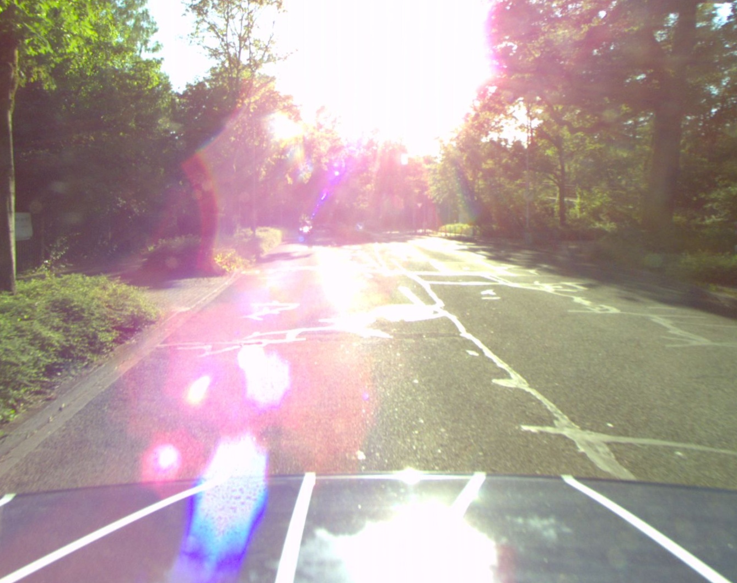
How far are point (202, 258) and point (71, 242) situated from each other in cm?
456

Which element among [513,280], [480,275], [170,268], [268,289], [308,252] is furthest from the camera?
[308,252]

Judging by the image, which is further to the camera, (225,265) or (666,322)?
(225,265)

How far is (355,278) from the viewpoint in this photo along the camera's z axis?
1609cm

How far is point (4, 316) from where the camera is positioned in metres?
5.17

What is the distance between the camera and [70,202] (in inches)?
506

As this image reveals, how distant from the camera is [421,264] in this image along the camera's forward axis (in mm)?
20739

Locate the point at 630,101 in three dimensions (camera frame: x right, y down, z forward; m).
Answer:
(9.29, -6.92, 18.57)

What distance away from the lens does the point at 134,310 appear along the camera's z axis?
7.04 metres

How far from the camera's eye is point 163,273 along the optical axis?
1447 cm

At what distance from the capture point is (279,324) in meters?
8.24

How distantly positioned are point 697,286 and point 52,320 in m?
13.1

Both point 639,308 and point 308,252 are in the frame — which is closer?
point 639,308

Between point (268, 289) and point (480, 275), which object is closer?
point (268, 289)

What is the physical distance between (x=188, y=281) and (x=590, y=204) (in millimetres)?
26882

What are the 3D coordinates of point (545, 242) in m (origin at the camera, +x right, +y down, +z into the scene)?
(9.73, -2.93, 29.67)

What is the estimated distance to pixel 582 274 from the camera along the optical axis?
18202mm

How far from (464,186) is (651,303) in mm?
40284

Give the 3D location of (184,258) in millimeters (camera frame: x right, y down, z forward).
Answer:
(-5701, -985, 14793)

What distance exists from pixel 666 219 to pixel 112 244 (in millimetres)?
23641

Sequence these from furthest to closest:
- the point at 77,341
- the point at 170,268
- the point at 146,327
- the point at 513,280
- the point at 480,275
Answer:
the point at 480,275, the point at 513,280, the point at 170,268, the point at 146,327, the point at 77,341

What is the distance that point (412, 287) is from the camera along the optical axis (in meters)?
13.9

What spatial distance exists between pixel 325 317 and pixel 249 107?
15990 millimetres
